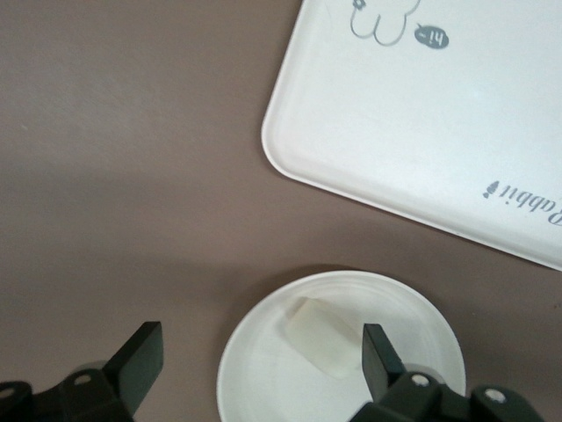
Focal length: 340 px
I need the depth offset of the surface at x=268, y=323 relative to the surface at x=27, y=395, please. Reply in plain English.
The range offset of the surface at x=268, y=323 beyond the surface at x=27, y=395 is 17.4 cm.
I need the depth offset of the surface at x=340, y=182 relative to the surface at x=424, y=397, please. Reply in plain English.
The range offset of the surface at x=340, y=182 beyond the surface at x=424, y=397 is 17.3 cm.
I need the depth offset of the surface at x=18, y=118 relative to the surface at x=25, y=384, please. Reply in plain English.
The range offset of the surface at x=18, y=118 beyond the surface at x=25, y=384 is 16.1 cm.
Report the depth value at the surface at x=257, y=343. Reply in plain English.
The surface at x=257, y=343 lies at roughly 27.7 cm from the camera.
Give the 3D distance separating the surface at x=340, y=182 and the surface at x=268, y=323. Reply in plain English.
The actual distance between the surface at x=340, y=182 and the surface at x=268, y=323 is close to 12.7 cm.
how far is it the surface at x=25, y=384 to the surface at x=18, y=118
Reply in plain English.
The distance separating the surface at x=25, y=384 and the surface at x=18, y=118 is roughly 24.3 cm.
